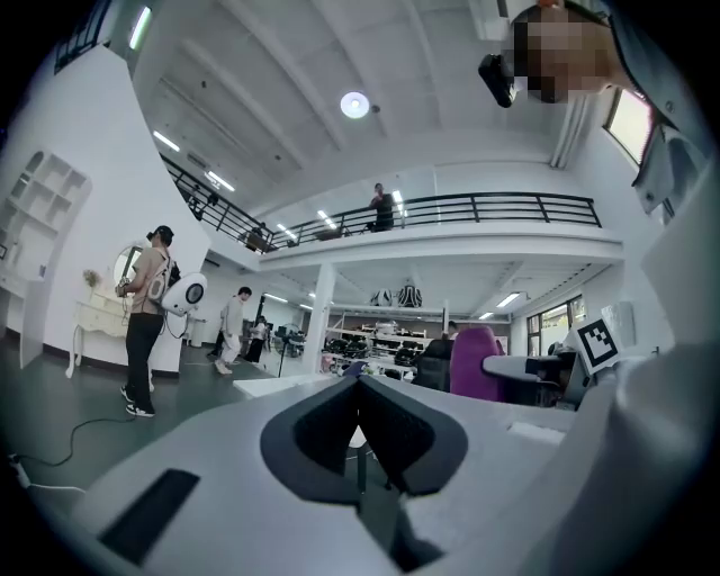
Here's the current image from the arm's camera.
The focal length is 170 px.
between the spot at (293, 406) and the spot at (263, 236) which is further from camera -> the spot at (263, 236)
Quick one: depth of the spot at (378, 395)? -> 0.09 m
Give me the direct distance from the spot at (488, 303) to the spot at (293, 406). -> 5.16 m
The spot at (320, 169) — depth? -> 4.77 m
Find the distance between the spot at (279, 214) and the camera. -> 6.39 m
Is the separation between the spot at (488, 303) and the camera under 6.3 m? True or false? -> true
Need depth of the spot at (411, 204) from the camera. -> 3.09 m
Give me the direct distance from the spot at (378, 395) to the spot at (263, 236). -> 5.98 m
